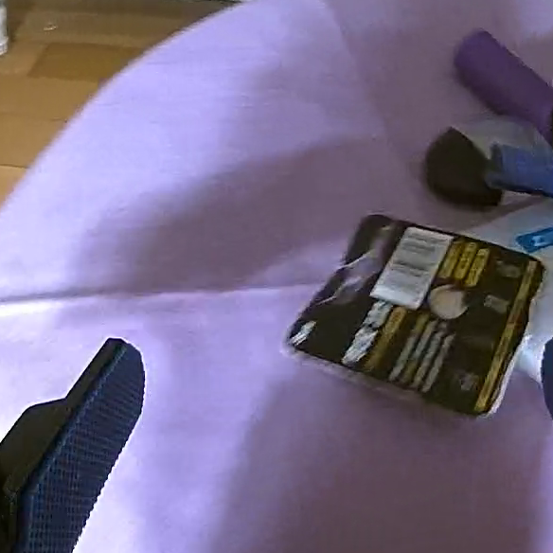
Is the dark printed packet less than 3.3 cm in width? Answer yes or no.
no
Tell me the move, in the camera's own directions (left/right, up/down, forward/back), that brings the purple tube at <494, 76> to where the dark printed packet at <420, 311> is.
4.5 cm left, then 8.6 cm down, then 8.2 cm back
